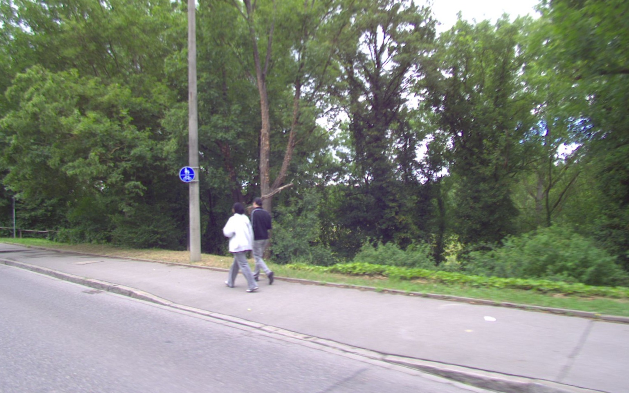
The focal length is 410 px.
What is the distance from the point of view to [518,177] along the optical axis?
71.2ft

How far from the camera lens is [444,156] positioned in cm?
2761

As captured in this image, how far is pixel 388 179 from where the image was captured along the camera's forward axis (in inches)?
798

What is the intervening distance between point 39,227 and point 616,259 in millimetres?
35247

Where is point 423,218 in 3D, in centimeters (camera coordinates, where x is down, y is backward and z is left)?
(140, -2740, -719)

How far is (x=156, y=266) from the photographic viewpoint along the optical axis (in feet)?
39.2

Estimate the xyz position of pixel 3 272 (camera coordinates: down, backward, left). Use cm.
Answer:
(234, -1237, 980)

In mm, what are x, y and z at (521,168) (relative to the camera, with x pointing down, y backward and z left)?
(-1422, -21902, -10811)

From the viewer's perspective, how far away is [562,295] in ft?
21.7

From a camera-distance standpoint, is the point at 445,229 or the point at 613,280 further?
the point at 445,229

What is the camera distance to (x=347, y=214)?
23549 millimetres

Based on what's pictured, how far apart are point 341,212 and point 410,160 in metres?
5.07

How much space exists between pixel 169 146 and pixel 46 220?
897 inches

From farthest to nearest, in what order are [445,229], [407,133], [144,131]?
[445,229] > [407,133] > [144,131]

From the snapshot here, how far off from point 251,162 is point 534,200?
97.9 feet

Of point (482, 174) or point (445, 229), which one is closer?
point (482, 174)

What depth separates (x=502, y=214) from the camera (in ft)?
66.8

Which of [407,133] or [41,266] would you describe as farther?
[407,133]

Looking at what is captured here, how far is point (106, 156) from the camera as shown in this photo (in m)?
14.5

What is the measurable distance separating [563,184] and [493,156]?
17.4m

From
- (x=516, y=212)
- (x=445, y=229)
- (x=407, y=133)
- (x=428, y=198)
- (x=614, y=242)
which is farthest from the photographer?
(x=445, y=229)

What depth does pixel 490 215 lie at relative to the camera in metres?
20.6

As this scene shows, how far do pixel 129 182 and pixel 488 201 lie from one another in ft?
52.7
